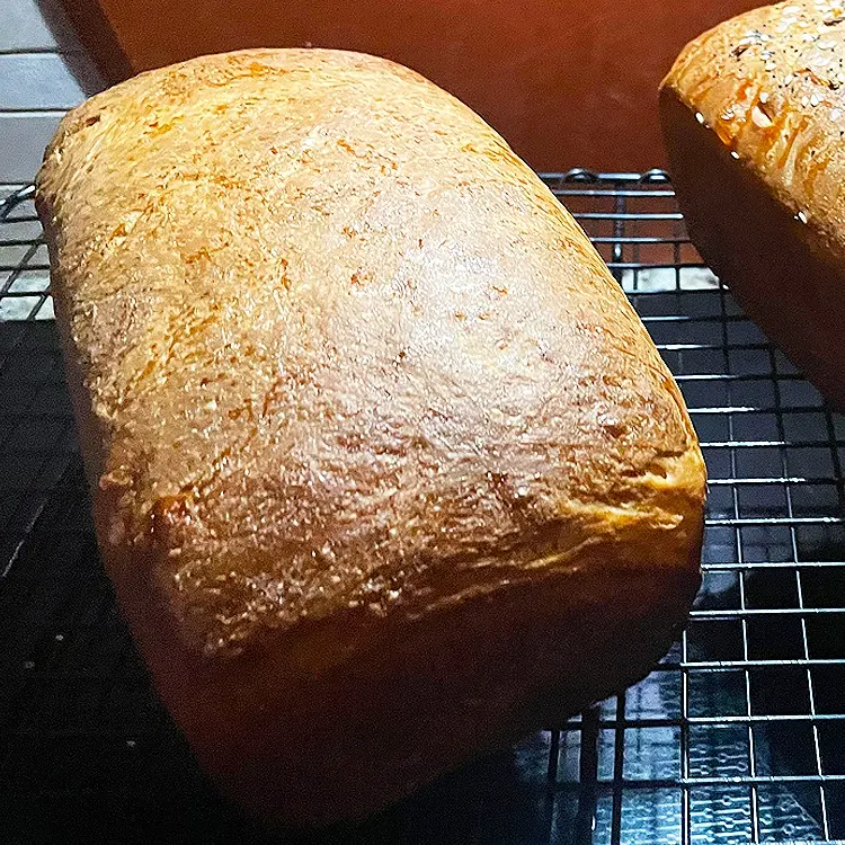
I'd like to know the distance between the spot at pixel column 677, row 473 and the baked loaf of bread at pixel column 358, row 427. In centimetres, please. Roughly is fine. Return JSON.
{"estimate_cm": 8}
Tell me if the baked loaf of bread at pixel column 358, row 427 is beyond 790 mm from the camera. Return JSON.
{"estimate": false}
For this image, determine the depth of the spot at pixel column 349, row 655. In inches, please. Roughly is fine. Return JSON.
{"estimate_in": 15}
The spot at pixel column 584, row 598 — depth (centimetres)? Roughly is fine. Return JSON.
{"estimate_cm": 39}
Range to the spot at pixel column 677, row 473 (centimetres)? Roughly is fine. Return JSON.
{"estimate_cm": 40}
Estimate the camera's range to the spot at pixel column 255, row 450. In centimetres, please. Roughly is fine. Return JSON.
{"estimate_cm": 39}
